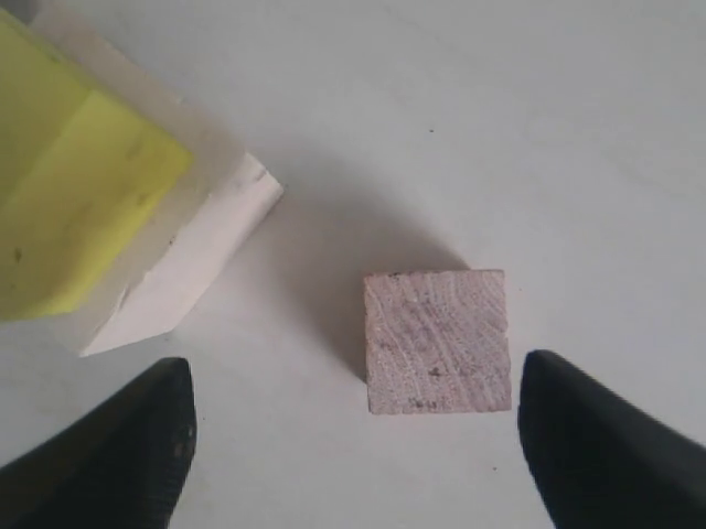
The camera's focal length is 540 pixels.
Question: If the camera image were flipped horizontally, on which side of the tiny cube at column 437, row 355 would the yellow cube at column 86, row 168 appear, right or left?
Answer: right

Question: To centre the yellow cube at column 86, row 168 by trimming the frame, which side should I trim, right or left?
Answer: right

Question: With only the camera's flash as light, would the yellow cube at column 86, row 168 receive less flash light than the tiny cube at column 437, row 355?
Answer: no

